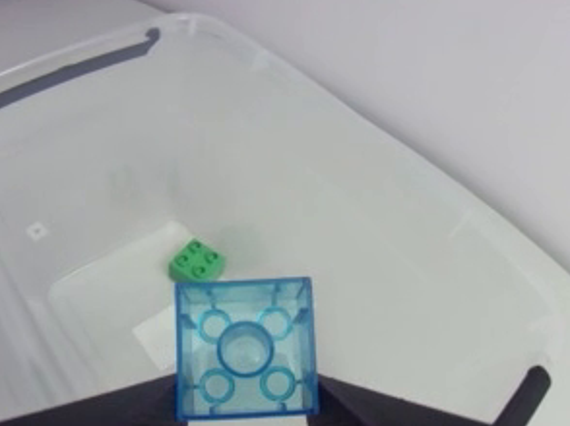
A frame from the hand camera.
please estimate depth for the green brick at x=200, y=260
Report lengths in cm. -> 32.8 centimeters
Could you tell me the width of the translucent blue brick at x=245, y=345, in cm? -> 3.2 centimeters
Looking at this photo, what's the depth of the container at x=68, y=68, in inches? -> 8.6 inches
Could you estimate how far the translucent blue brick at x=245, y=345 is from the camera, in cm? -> 10.0 centimeters
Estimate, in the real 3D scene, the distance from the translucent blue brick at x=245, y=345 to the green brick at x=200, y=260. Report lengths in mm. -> 233 millimeters
